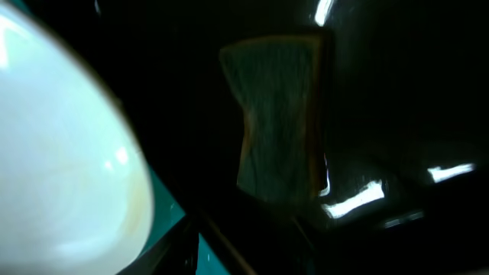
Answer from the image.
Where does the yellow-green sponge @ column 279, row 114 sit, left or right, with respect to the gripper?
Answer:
right
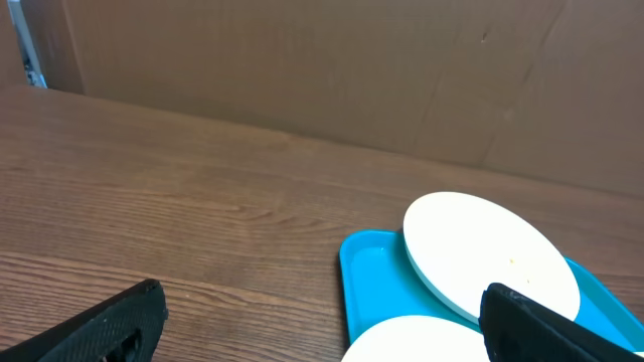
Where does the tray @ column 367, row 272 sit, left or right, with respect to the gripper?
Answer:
right
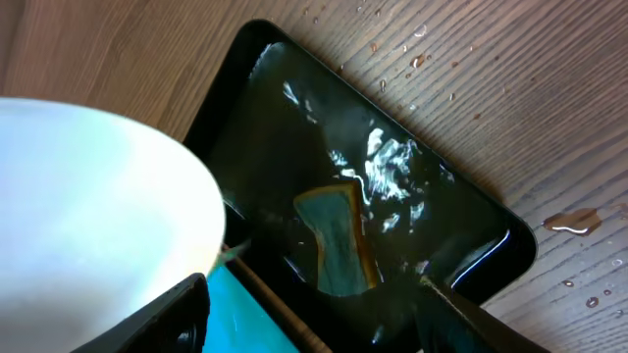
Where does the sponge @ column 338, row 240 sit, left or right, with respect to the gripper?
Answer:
right
